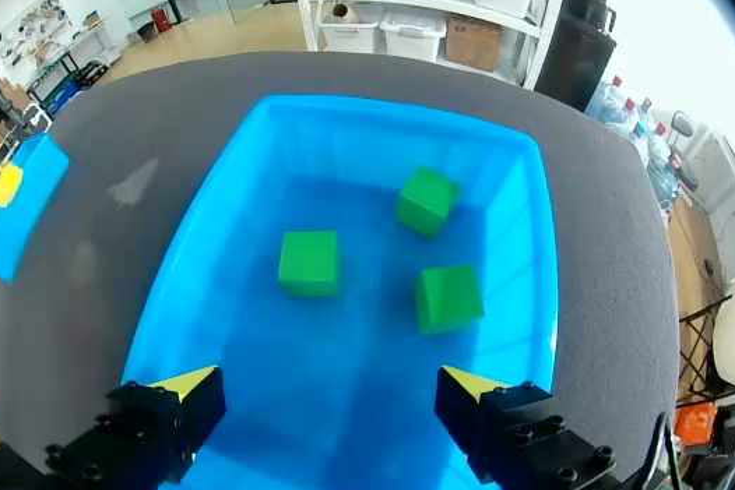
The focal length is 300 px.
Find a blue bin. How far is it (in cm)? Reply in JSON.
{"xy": [329, 473], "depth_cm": 13.8}
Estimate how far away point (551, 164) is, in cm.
21.1
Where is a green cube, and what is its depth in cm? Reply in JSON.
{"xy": [310, 257], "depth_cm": 15.4}
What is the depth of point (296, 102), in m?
0.155
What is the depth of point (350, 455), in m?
0.142
